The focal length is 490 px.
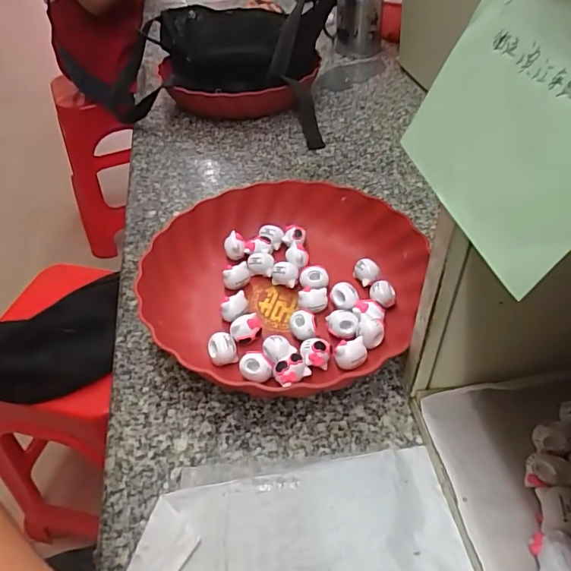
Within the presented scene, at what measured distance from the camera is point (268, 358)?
378 mm

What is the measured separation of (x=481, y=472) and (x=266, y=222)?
300 millimetres

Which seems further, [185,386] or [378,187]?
[378,187]

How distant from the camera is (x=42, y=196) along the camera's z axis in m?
2.02

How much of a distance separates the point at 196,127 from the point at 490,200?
61.8 centimetres

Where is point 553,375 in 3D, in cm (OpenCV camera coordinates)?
(18.4, 6.2, 33.4)

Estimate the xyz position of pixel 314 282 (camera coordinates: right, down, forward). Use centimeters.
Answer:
(2.6, -0.2, 43.2)

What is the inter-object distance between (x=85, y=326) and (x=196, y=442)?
1.491 ft

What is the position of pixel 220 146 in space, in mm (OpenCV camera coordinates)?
(-89, -192, 667)

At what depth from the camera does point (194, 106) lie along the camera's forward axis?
71.2 cm

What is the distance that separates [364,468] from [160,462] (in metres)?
0.14

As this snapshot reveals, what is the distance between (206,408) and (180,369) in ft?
0.15

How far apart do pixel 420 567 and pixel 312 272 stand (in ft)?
0.79

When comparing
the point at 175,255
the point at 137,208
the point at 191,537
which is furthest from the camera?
the point at 137,208

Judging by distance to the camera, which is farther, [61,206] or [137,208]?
[61,206]

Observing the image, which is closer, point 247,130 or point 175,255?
point 175,255

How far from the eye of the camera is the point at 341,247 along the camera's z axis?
48.7cm

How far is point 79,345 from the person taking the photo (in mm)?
718

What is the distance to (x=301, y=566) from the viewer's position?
28.2cm

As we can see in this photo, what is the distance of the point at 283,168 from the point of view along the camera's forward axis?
0.62 metres

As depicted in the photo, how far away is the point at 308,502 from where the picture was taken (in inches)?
12.02

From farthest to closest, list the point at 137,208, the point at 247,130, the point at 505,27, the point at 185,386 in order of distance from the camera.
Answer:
the point at 247,130, the point at 137,208, the point at 185,386, the point at 505,27

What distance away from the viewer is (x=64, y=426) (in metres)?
0.69
